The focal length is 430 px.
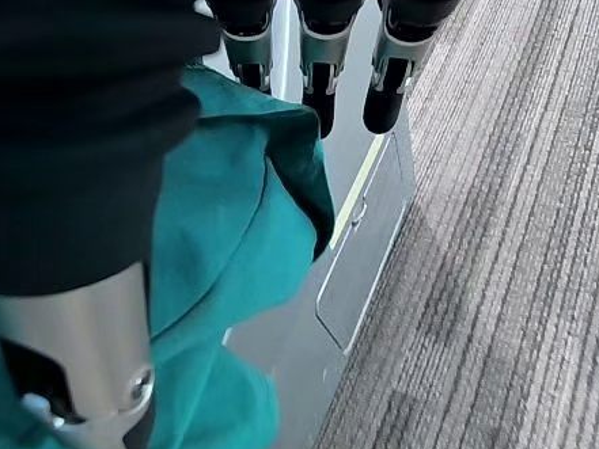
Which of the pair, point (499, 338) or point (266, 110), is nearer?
point (266, 110)

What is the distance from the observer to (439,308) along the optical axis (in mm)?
348

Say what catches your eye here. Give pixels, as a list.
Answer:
- teal laundry [219,231]

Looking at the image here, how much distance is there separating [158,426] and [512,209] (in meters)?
0.36

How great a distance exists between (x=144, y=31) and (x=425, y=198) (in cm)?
39.3

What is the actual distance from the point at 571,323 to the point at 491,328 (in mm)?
54

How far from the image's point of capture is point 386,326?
13.87 inches

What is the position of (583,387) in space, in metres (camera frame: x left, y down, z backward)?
(-0.191, 0.110, -0.289)

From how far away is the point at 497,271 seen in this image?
35.2cm

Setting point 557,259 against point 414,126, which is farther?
point 414,126

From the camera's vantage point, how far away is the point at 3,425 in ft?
0.27

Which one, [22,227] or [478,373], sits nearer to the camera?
[22,227]

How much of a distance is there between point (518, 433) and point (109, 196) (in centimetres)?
32.5

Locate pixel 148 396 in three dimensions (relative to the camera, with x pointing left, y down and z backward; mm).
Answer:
(26, 30, -74)

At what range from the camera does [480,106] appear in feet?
1.52

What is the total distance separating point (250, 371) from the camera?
0.422ft

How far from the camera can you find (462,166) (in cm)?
42.3

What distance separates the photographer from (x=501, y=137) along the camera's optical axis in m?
0.43
